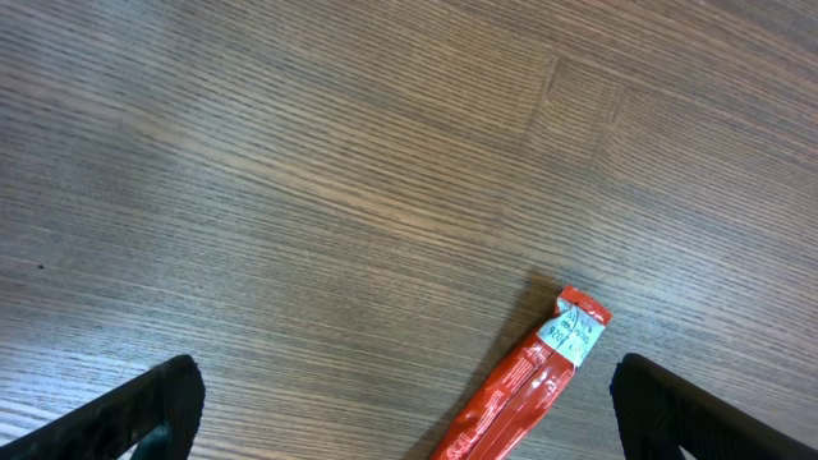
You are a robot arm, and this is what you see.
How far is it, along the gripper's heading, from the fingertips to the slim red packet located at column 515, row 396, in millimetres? 72 mm
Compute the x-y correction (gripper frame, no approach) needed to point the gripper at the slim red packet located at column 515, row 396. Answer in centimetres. 5.1 cm to the right, then 8.6 cm down
